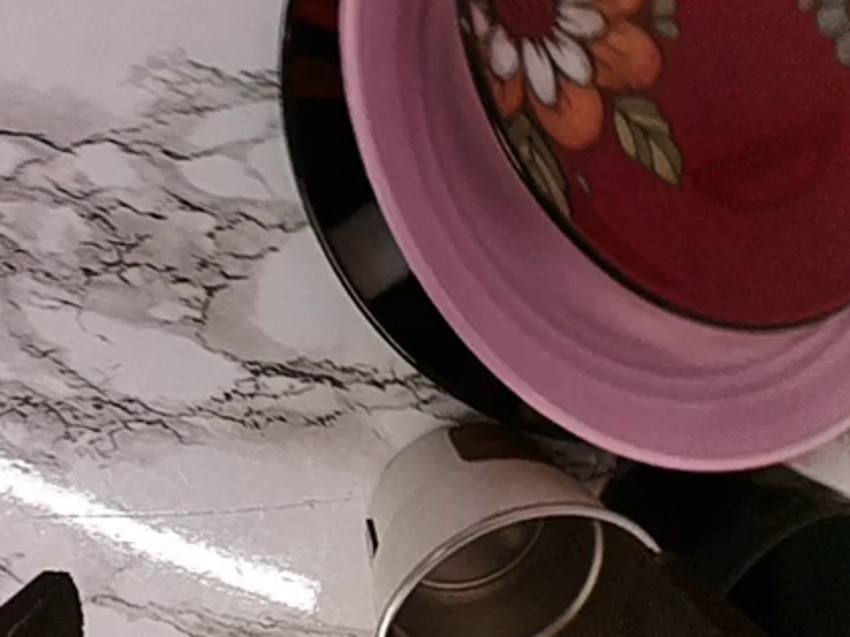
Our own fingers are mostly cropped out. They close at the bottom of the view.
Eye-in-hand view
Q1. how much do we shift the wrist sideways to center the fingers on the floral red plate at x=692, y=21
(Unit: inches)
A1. Right: 3.6in

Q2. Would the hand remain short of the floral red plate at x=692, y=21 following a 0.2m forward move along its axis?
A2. No

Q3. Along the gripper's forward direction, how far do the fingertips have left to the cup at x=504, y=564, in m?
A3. 0.092m

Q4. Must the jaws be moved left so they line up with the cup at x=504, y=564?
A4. No

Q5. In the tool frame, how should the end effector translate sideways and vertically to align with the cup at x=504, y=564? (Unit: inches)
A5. Right: 2.2in, then down: 4.2in

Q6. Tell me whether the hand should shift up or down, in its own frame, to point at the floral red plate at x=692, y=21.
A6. Up

